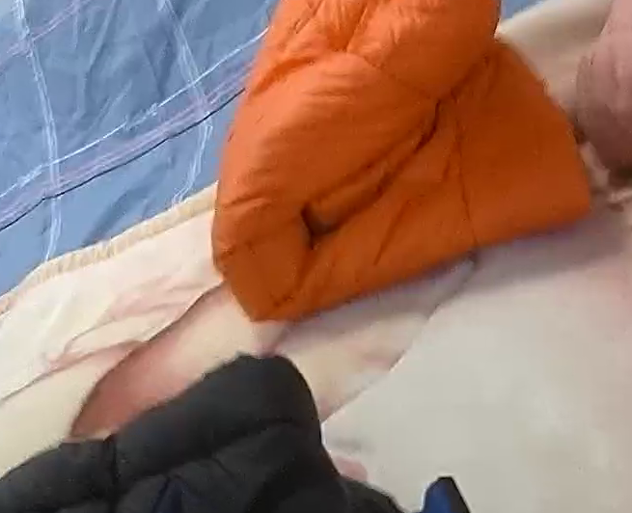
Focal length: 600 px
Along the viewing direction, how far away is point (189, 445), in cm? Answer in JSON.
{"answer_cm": 16.1}
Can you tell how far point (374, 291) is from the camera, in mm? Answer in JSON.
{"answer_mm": 332}
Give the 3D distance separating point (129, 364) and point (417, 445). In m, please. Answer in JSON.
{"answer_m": 0.246}
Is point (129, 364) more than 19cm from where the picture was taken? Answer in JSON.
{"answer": true}
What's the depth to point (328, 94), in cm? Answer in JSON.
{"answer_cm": 29.6}
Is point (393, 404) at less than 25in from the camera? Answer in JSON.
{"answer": true}
